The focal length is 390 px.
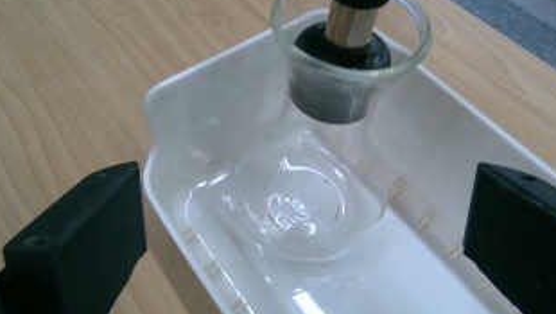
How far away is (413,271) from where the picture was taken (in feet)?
0.756

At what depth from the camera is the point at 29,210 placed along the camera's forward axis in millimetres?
240

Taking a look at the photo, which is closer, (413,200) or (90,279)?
(90,279)

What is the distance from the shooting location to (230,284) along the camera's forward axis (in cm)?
21.5

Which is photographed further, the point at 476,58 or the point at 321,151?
the point at 476,58

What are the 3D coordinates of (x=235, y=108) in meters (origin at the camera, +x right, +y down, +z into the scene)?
(-0.025, -0.028, 0.227)

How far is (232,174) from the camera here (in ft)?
0.840

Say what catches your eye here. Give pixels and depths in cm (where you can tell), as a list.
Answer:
- black stopper [339, 56]: 13.1 cm
- white tray [160, 180]: 21.7 cm
- clear glass flask [307, 191]

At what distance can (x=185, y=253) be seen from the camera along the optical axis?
179 mm

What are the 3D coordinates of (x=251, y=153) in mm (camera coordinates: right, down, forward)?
(-18, -2, 264)

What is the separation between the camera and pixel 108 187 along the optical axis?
0.259ft

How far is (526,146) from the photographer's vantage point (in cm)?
29.0

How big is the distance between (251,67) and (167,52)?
135mm

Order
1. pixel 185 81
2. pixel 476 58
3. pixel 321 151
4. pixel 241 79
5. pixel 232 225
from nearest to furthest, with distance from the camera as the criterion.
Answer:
pixel 185 81 < pixel 241 79 < pixel 232 225 < pixel 321 151 < pixel 476 58

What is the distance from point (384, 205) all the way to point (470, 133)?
0.077m

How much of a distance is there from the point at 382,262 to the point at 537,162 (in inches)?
3.94

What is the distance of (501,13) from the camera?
4.435ft
